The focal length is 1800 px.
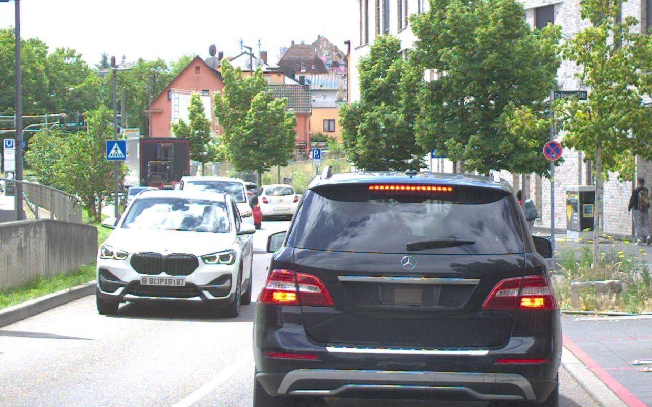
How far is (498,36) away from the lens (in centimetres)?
3807

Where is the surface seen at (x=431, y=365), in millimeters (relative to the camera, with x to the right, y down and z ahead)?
(589, 902, 10067)

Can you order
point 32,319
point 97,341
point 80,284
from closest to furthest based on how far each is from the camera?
point 97,341, point 32,319, point 80,284

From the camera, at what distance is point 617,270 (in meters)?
24.7

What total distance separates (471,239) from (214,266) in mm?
12263

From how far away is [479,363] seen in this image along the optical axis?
10.2 m

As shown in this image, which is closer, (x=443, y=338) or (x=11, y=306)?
(x=443, y=338)

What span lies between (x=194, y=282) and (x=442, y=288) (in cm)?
1274

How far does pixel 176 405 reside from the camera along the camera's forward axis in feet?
44.0

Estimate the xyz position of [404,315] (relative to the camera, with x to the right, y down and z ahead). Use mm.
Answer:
(452, 644, 10371)

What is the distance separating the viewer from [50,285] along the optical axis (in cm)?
2621

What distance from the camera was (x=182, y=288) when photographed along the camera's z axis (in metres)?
22.9

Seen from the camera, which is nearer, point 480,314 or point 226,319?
point 480,314

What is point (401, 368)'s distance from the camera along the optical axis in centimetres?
1011

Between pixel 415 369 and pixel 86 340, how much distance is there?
9139mm

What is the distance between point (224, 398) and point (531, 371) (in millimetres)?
4257

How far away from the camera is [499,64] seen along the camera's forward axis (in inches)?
1510

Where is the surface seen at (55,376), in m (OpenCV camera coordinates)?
(-2.30, 1.46, 15.36)

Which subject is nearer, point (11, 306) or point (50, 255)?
point (11, 306)

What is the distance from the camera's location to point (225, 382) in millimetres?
15189

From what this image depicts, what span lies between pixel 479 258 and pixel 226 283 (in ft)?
41.9

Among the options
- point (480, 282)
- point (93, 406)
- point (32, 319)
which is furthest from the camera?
point (32, 319)

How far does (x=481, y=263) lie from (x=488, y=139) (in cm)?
2851
